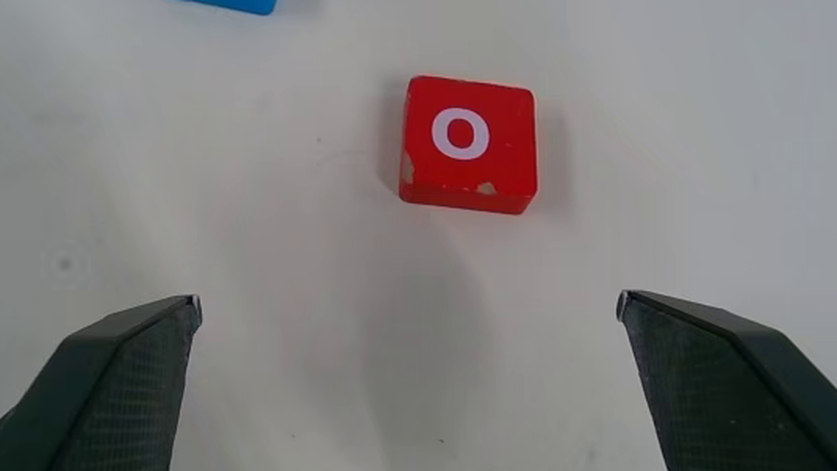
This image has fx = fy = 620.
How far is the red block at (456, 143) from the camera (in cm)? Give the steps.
True size ≈ 3.2 cm
Edge pixels: (404, 138), (535, 151)
Size in pixels = sqrt((535 - 404)^2 + (151 - 138)^2) = 132 px
Depth = focal length * true size / size in pixels = 620 * 3.2 / 132 = 15.0 cm
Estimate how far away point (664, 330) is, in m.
0.090
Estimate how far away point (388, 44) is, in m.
0.174
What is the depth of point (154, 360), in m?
0.083
